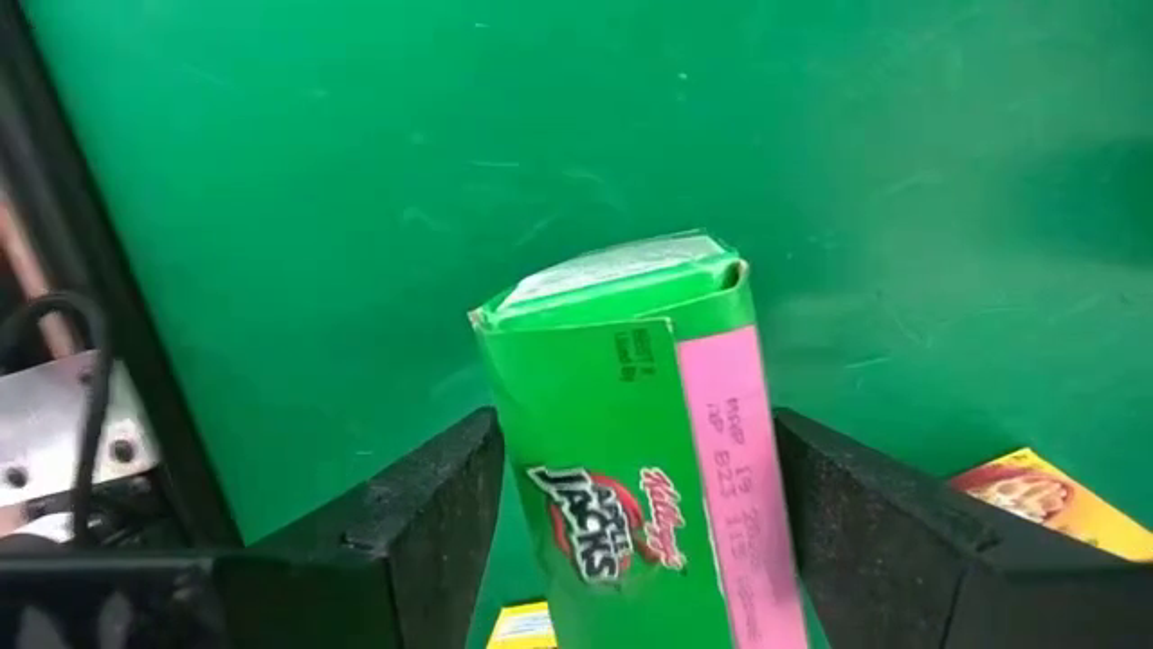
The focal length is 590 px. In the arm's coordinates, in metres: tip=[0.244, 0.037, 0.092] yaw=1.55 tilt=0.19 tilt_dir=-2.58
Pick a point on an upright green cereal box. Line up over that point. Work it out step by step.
Upright green cereal box: pixel (622, 451)
Spot straight below the gripper: (635, 431)
Offset right in the image ≈ -0.001 m
Offset up in the image ≈ 0.005 m (measured in the arm's xy plane; from this camera angle, the point appears below the landing spot)
Image right, in the arm's axes = (cos(yaw), sin(yaw)) = (cos(1.55), sin(1.55)) = (0.021, 1.000)
Image up, in the arm's axes = (-sin(yaw), cos(yaw)) = (-1.000, 0.021)
Move = offset right × image right + offset up × image up = -0.001 × (0.021, 1.000) + 0.005 × (-1.000, 0.021) = (-0.005, -0.001) m
Goal = tip + move = (0.244, 0.037) + (-0.005, -0.001) = (0.239, 0.036) m
Length of the move = √((-0.005)² + (-0.001)²) = 0.005 m
Already lined up (within 0.02 m)? 0.005 < 0.02, so yes
